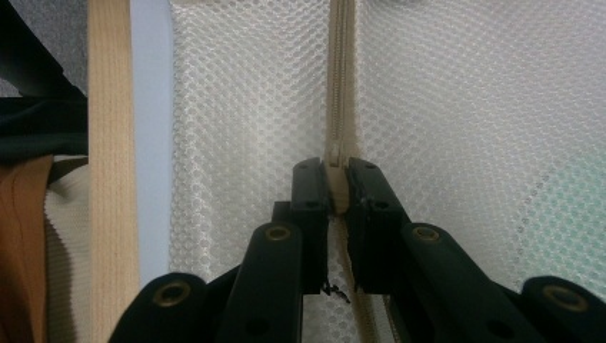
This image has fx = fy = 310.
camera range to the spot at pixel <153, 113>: 13.0 centimetres.
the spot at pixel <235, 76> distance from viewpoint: 13.2 centimetres.
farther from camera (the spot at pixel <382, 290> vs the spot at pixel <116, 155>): The spot at pixel <116, 155>.
